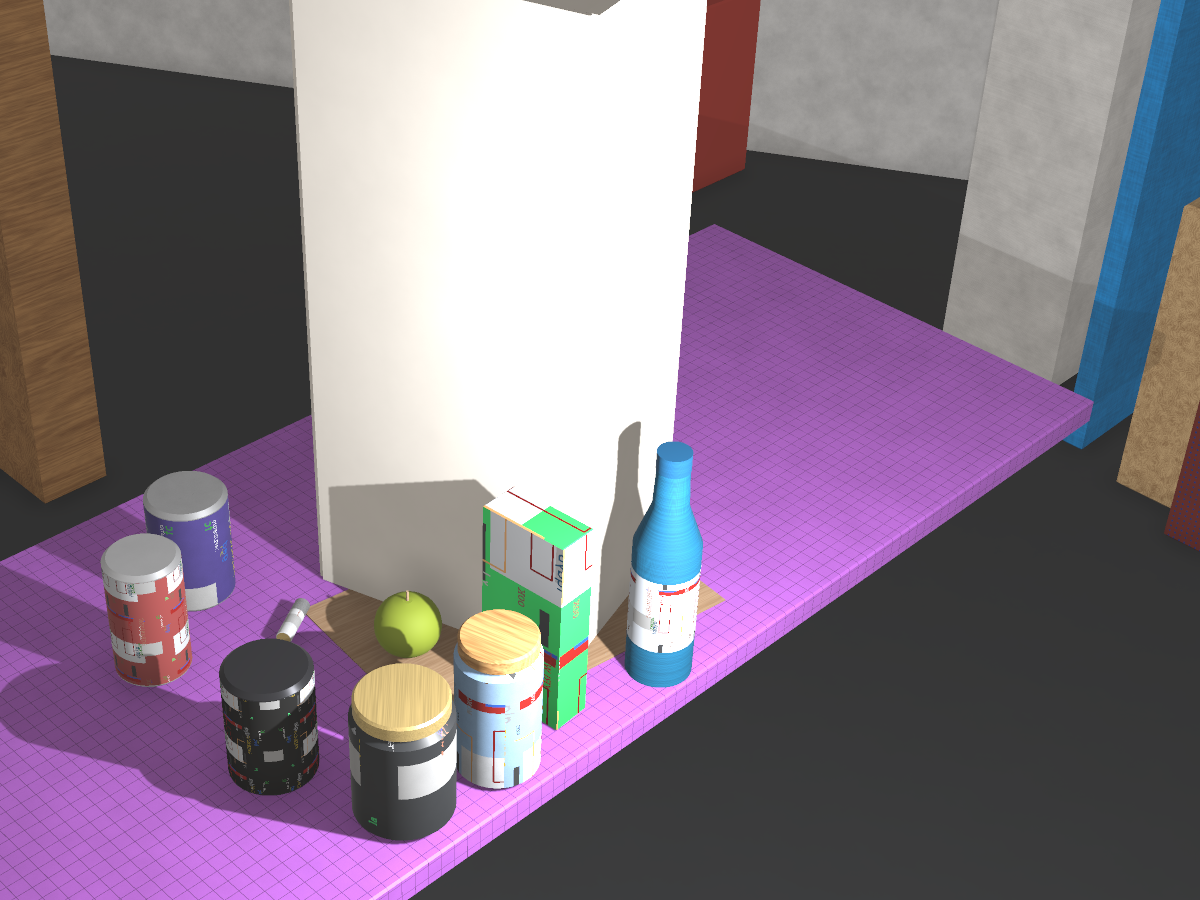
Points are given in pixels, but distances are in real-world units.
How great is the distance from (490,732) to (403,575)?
0.811 ft

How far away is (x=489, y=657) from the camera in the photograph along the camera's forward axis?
1.442m

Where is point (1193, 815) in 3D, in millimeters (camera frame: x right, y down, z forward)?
(789, 486, 2470)

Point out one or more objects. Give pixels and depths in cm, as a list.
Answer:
- can (195, 532): 163.3 cm
- box (543, 589): 150.4 cm

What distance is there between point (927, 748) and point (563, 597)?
119.9 centimetres

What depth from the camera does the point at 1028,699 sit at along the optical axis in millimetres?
2646

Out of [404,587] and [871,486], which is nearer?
[404,587]

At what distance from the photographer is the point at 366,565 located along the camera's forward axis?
1.693 metres

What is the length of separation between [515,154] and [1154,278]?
1.961 m

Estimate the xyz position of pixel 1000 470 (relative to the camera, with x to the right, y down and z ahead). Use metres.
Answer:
(0.418, 0.021, 1.940)

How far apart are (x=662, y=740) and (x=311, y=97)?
1322 millimetres

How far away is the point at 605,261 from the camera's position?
1.442 metres

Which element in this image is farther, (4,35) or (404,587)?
(4,35)

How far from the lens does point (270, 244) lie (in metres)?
3.652

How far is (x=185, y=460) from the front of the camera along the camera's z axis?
3.039 metres

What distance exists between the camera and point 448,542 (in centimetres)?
162.9

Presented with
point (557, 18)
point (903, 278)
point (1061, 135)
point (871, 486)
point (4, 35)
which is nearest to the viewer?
point (557, 18)

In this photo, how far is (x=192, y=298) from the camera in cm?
346.8
